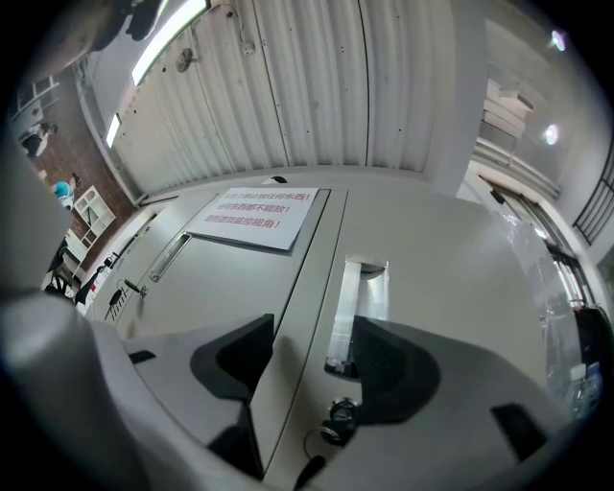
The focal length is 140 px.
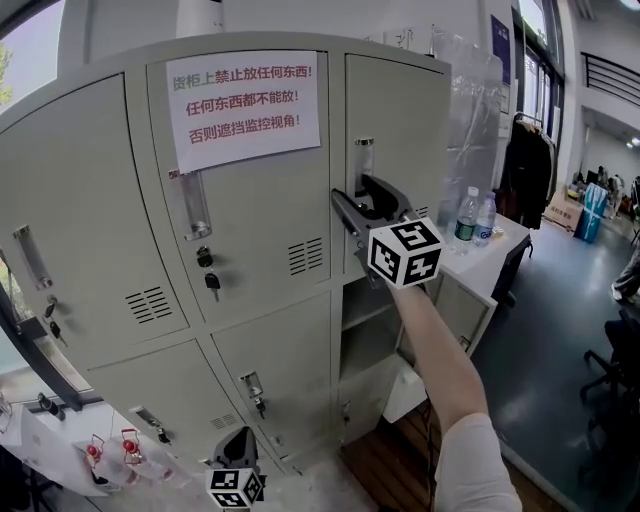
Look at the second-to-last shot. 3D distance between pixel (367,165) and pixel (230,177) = 56.5 inches
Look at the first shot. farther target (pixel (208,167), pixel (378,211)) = pixel (208,167)
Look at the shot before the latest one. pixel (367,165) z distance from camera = 44.0 inches
